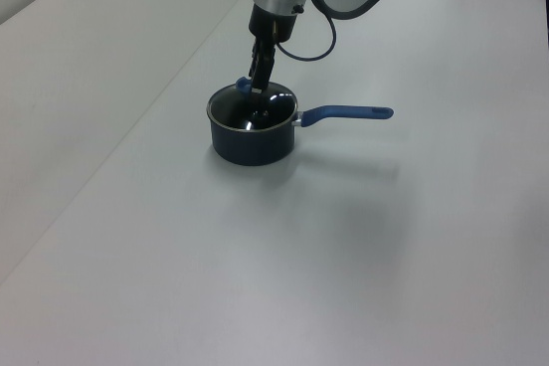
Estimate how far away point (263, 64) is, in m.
0.98
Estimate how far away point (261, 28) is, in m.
0.98
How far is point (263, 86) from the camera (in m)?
1.01
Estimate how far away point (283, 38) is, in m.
1.00
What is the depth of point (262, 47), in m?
1.00
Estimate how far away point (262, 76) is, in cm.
99.5
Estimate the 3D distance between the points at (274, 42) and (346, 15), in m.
0.17
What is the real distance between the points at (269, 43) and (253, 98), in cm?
10.6
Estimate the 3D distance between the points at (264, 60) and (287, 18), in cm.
7.8
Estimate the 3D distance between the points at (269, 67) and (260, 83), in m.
0.04
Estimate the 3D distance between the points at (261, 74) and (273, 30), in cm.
7.3
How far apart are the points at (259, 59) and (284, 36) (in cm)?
5.9
